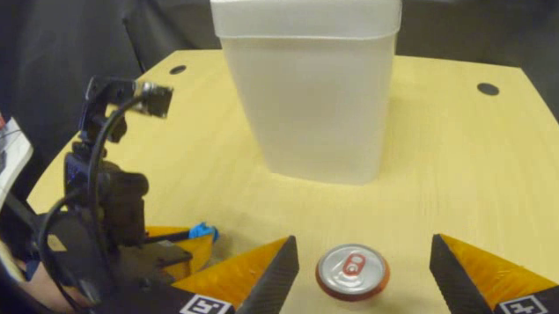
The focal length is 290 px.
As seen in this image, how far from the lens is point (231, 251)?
0.36 metres

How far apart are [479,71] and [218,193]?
655mm

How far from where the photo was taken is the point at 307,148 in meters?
0.36

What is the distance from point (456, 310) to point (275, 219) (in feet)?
0.99

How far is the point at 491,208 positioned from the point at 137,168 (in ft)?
1.97

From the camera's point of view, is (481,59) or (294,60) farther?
(481,59)

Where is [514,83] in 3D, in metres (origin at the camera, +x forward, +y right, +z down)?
(0.472, 0.544, -0.185)

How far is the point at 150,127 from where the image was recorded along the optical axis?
59.2 centimetres

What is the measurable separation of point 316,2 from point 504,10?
1.843ft

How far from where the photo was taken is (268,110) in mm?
333

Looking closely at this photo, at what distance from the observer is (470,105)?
1.489ft

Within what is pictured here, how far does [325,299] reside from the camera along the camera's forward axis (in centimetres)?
28.4

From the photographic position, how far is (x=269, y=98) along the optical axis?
0.32 meters

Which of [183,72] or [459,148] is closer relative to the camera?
[459,148]

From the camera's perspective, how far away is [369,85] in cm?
26.2

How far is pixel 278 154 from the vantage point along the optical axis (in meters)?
0.40

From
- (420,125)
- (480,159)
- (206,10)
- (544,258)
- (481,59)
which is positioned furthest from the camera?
(206,10)

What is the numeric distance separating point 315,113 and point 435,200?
21.2cm

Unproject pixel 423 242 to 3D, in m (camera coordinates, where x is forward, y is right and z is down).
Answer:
(0.303, 0.168, 0.127)

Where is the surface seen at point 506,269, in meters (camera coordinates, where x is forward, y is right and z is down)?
(0.083, 0.089, 0.061)

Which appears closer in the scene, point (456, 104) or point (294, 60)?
point (294, 60)

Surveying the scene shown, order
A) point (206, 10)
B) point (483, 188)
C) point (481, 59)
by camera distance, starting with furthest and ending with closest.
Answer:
point (206, 10)
point (481, 59)
point (483, 188)

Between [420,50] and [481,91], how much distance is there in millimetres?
210
